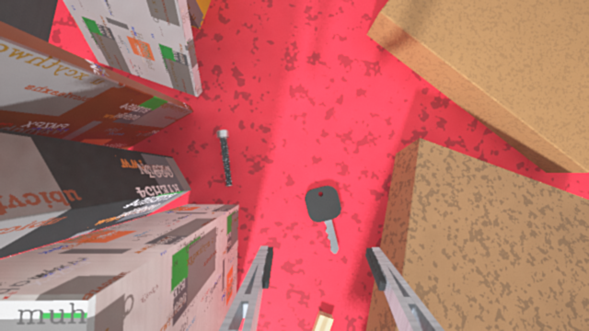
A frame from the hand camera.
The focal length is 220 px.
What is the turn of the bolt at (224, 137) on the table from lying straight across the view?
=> 82 degrees
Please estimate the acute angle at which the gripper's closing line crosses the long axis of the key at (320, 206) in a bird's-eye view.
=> 76 degrees
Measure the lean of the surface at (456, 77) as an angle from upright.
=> 1 degree
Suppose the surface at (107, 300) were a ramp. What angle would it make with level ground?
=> 90 degrees
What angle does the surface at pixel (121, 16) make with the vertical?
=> 31 degrees
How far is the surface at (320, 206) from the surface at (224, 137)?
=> 9.4 centimetres
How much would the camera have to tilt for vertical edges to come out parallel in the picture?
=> 87 degrees
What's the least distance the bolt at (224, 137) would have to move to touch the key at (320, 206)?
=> 5.8 centimetres
